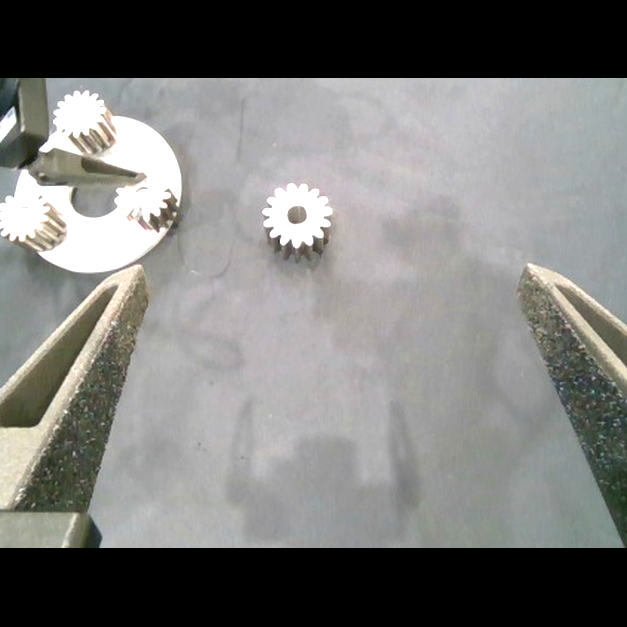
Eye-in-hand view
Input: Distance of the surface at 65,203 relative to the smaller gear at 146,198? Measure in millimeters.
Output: About 76 mm, straight-line.
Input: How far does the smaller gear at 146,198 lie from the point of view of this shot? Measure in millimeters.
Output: I'd say 361 mm.
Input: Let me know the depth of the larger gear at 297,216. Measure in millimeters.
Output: Approximately 362 mm.
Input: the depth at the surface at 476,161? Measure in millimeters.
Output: 392 mm from the camera.
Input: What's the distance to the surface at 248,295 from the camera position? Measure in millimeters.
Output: Estimated at 369 mm.
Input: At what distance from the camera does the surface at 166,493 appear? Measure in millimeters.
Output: Estimated at 337 mm.
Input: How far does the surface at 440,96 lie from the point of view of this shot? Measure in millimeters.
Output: I'd say 406 mm.
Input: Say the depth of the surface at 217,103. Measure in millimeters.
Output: Around 407 mm.
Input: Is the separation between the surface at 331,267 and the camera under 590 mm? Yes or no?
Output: yes
